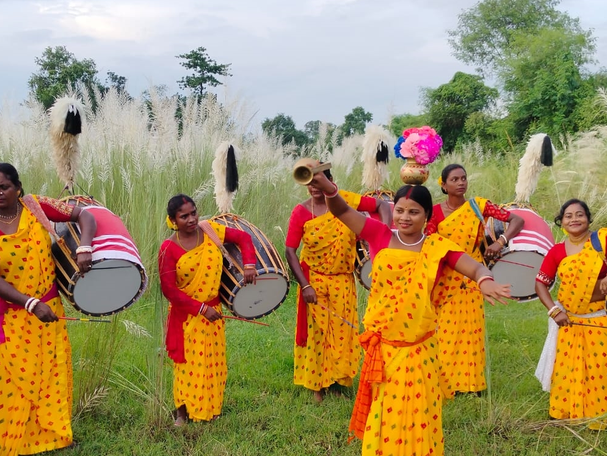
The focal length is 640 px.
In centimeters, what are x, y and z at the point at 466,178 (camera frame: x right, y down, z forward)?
(124, -38, 511)

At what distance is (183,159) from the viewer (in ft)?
24.0

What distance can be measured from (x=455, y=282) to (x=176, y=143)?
3663mm

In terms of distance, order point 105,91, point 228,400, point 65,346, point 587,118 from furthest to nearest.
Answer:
1. point 587,118
2. point 105,91
3. point 228,400
4. point 65,346

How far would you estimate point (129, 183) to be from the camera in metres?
5.32

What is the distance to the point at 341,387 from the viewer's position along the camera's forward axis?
5225mm

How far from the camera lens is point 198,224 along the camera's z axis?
168 inches

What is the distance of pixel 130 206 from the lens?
18.8ft

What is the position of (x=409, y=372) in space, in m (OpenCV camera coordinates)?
(0.53, 0.73, 3.28)

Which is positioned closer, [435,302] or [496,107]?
[435,302]

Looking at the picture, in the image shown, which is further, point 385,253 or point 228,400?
point 228,400

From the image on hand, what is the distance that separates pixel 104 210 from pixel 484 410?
121 inches

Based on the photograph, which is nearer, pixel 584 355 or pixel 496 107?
pixel 584 355

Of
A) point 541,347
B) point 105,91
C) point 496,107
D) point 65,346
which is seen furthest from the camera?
point 496,107

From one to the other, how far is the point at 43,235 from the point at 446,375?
3.25 m

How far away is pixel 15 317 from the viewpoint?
3585mm

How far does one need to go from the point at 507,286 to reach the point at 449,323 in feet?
7.57

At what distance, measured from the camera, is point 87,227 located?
145 inches

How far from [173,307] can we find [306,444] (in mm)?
1276

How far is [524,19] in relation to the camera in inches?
1496

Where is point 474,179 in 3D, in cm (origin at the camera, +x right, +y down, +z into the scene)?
(329, -93, 1291)

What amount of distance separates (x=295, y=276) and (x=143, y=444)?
64.5 inches

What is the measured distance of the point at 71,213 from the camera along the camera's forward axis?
3783mm
